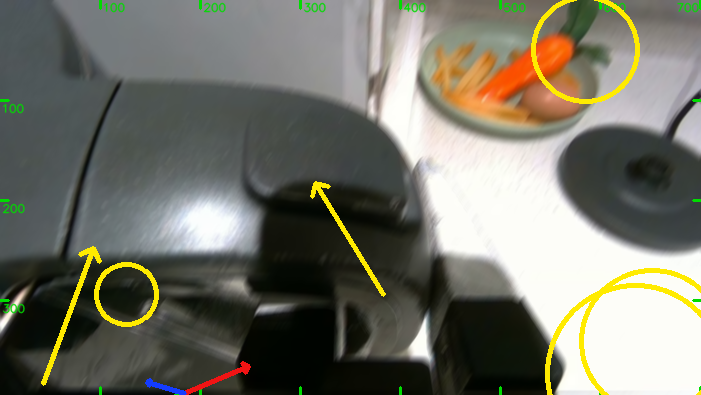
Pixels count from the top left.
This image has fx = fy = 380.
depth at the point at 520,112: 403mm.
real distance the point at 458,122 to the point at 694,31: 328mm.
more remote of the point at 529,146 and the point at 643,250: The point at 529,146.
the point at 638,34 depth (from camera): 479mm.
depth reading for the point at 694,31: 471mm.
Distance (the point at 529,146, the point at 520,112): 36mm.
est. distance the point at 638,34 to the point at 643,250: 311mm.
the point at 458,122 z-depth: 426mm.
